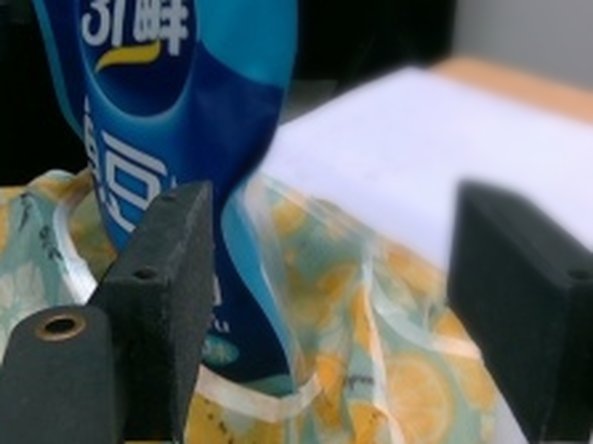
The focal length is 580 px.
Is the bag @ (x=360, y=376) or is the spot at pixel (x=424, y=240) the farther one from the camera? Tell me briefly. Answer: the spot at pixel (x=424, y=240)
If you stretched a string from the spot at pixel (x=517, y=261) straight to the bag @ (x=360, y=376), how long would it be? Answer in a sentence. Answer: That's roughly 5.8in.
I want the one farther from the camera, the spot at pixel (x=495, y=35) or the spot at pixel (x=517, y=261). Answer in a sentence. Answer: The spot at pixel (x=495, y=35) is further away.
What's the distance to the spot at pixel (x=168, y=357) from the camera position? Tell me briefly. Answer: 2.8in, roughly.
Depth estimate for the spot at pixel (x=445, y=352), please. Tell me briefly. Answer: Approximately 9.2in.
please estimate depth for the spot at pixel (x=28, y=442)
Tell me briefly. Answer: Maybe 2.0in.
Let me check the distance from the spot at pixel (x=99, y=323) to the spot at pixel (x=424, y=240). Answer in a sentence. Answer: It comes to 13.3in.
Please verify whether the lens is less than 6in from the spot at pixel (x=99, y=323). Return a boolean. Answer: True
